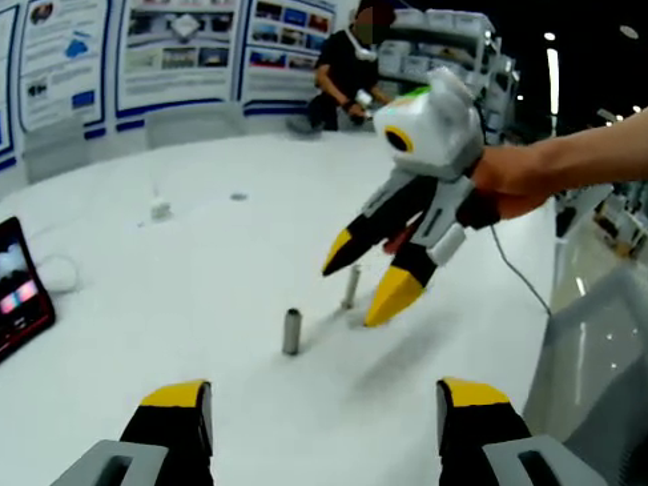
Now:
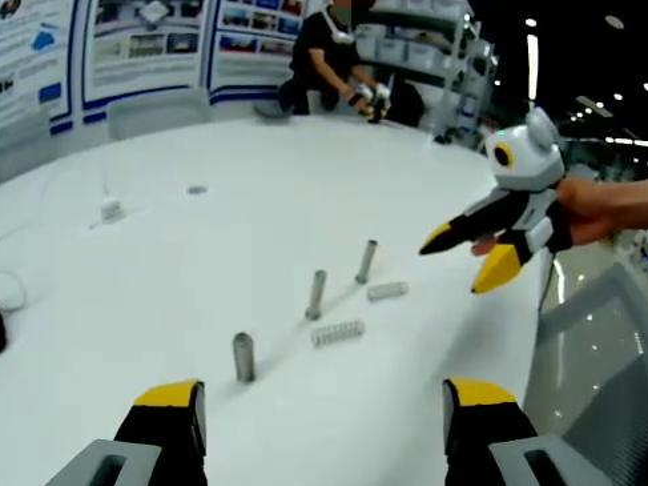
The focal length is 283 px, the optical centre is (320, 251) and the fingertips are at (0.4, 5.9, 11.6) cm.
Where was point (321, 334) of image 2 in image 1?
[355, 321]
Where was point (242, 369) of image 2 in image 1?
[288, 343]
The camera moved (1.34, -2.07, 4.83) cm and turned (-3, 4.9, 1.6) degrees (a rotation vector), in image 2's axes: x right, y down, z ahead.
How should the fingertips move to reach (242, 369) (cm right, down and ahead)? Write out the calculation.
Match in image 1: (288, 343)
Lens distortion: too large to triangulate
Depth ≈ 20.3 cm
Right of the camera ≈ -6.1 cm
Down from the camera ≈ 9.3 cm
Offset = (right, down, depth) - fingertips = (-6.1, 9.3, 20.3) - (0.4, 5.9, 11.6) = (-6.5, 3.4, 8.7) cm
Between the fingers? no
